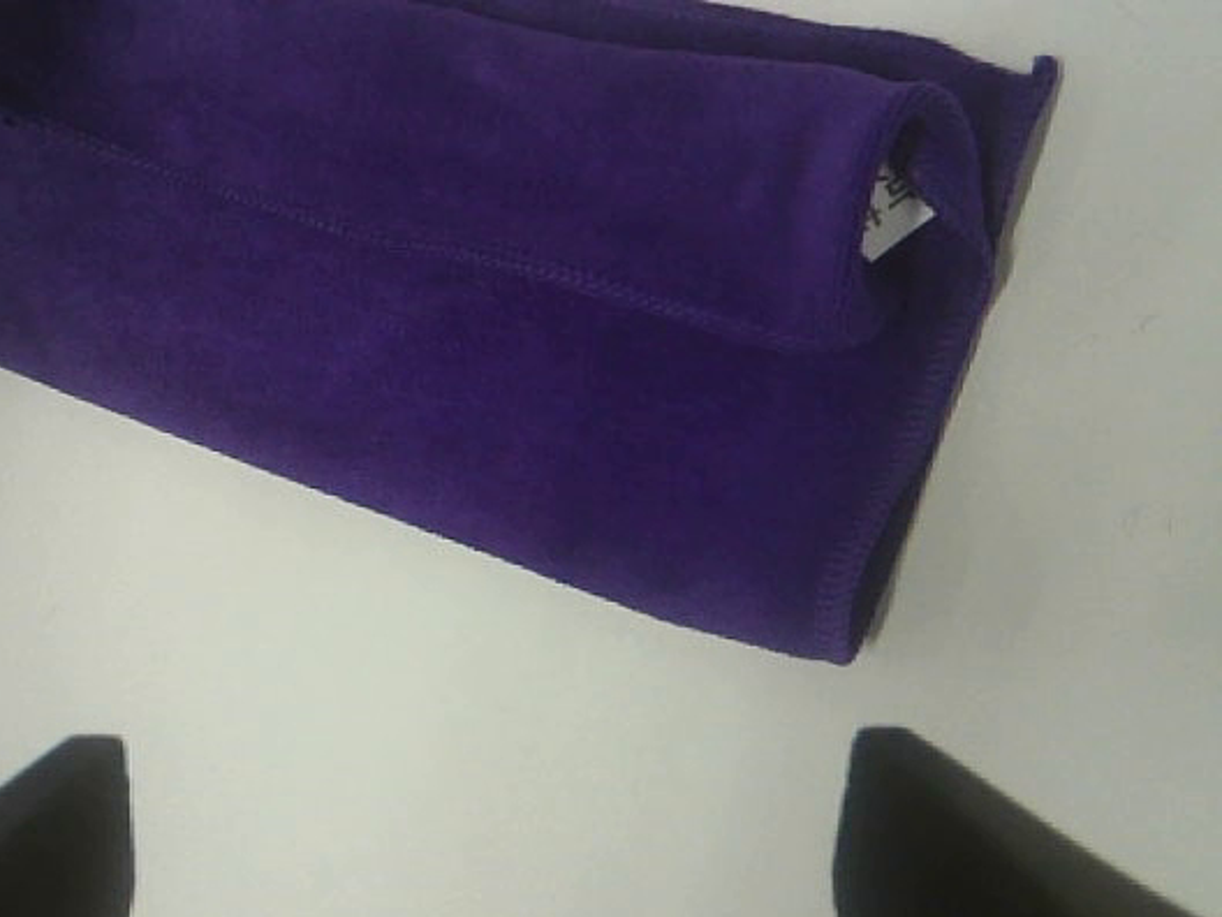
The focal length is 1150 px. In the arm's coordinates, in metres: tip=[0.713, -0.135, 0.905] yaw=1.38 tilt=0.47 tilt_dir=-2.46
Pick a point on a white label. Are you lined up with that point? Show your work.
White label: at (894, 207)
Where the gripper would land: (718, 606)
Offset right in the image ≈ 0.036 m
Offset up in the image ≈ 0.087 m
Image right, in the arm's axes = (cos(yaw), sin(yaw)) = (cos(1.38), sin(1.38)) = (0.190, 0.982)
Image up, in the arm's axes = (-sin(yaw), cos(yaw)) = (-0.982, 0.190)
Move = offset right × image right + offset up × image up = 0.036 × (0.190, 0.982) + 0.087 × (-0.982, 0.190) = (-0.079, 0.052) m
Target = tip + move = (0.713, -0.135) + (-0.079, 0.052) = (0.634, -0.083) m
Length of the move = √((-0.079)² + 0.052²) = 0.095 m
Lined up (within 0.02 m)? 0.095 ≥ 0.02, so no
